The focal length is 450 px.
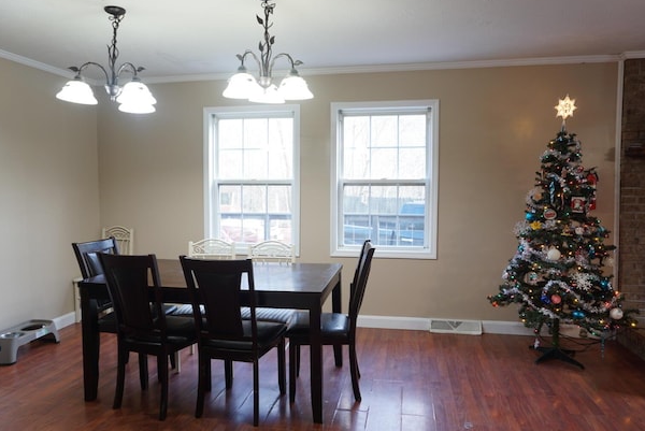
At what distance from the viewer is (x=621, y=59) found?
12.7ft

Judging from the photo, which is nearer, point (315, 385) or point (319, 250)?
point (315, 385)

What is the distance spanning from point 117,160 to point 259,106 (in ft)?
5.39

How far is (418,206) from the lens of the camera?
4375 mm

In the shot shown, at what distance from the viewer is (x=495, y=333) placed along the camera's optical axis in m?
4.20

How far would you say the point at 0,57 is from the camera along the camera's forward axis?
12.2 feet

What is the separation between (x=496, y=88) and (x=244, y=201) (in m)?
2.63

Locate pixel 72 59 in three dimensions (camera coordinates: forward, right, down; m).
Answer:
(4.02, -2.22, -1.38)

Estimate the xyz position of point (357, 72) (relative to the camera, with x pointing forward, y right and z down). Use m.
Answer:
(4.30, 0.33, -1.35)

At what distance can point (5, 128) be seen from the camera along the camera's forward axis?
3.78 metres

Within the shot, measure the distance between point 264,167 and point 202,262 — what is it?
2330 mm

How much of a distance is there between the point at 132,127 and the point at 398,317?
10.9 ft

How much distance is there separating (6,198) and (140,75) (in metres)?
1.69

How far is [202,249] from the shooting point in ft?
13.9

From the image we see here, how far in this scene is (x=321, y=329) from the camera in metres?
2.77

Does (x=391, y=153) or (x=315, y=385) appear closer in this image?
(x=315, y=385)

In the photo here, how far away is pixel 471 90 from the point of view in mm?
4151

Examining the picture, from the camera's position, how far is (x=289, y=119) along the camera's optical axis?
14.8 feet

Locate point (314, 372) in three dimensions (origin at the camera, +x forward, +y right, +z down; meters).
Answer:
(2.54, -0.05, 0.88)

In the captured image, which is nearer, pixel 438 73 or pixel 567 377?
pixel 567 377

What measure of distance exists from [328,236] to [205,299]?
6.92 feet

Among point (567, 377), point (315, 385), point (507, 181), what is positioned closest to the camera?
point (315, 385)

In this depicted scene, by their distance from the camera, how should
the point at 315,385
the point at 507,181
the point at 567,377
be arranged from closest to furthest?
the point at 315,385 → the point at 567,377 → the point at 507,181
